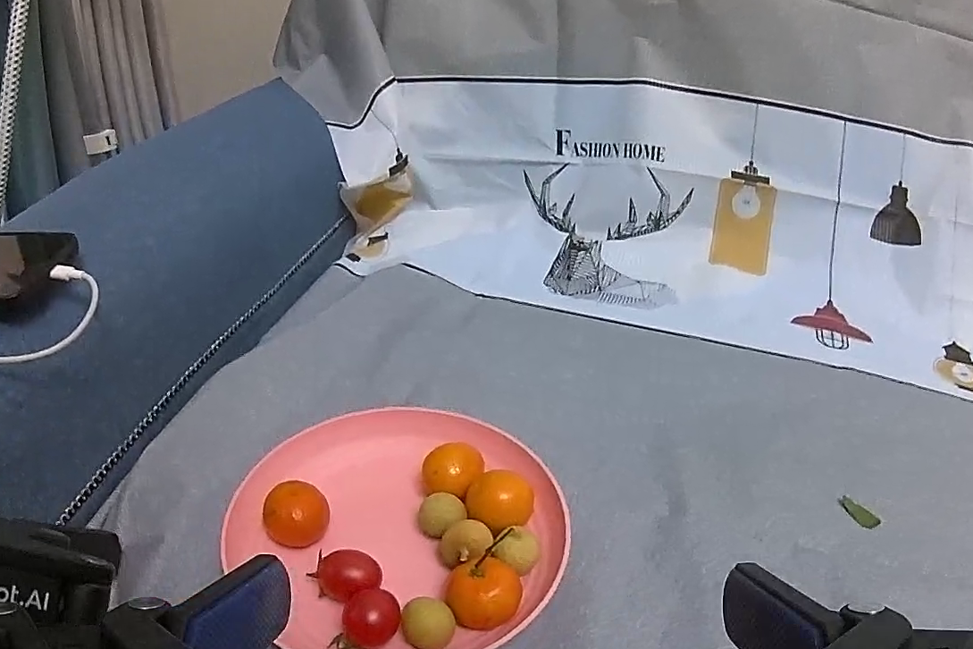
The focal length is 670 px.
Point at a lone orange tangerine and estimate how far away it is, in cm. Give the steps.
Location: (296, 514)
Opposite edges: (295, 479), (295, 549)
Apparent size = 549 - 479 = 70 px
Actual size ≈ 4.1 cm
Depth = focal length × actual size / apparent size = 670 × 4.1 / 70 = 39.2 cm
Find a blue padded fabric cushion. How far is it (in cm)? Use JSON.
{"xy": [155, 274], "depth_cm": 41.4}
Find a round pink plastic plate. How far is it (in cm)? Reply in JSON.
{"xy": [371, 453], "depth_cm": 43.5}
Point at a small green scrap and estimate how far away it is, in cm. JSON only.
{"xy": [859, 514], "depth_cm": 40.3}
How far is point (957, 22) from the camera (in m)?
0.508
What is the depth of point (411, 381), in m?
0.508
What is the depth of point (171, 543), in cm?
37.2
